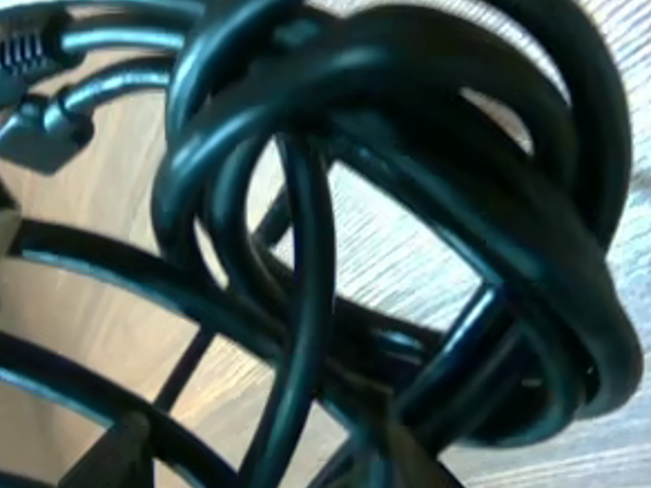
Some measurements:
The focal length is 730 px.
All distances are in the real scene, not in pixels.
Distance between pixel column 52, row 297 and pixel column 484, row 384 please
Somewhere around 70.3 centimeters.

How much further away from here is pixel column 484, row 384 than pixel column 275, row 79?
2.2 centimeters farther.

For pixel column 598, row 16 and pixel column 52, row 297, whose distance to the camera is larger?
Looks like pixel column 52, row 297.

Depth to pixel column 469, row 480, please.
About 31.0 centimeters.

